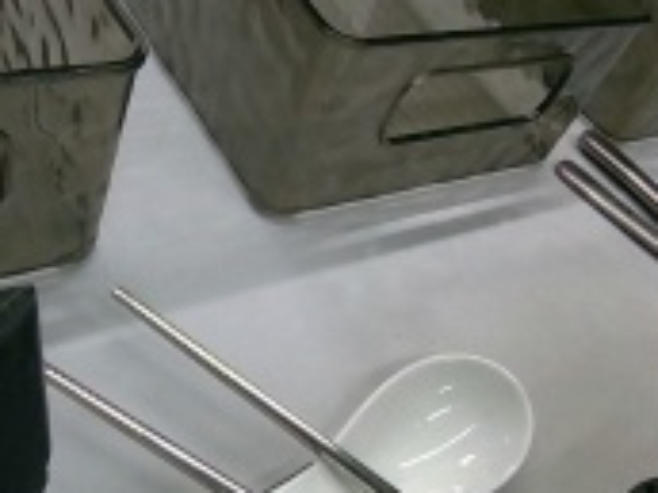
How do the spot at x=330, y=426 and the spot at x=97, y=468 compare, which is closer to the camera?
spot at x=97, y=468

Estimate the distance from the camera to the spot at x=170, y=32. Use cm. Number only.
31.4

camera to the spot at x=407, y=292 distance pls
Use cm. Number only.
28.9

